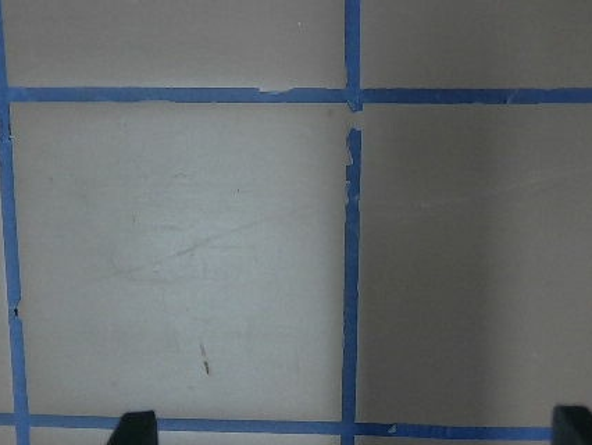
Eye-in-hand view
**Quick one: depth of the point at [116, 221]?**
Roughly 45.3 cm.

**Depth of the point at [4, 209] from the viewer?**
Roughly 45.6 cm.

**Compute the norm of the vector from the point at [574, 7] to the point at [338, 53].**
Roughly 15.5 cm.

**Straight-line distance, the point at [124, 346] to the point at [266, 81]?**
Roughly 21.7 cm.

**distance from camera to the point at [338, 53]?**
Roughly 42.0 cm.

**The point at [574, 7] — depth?**
Roughly 40.6 cm.

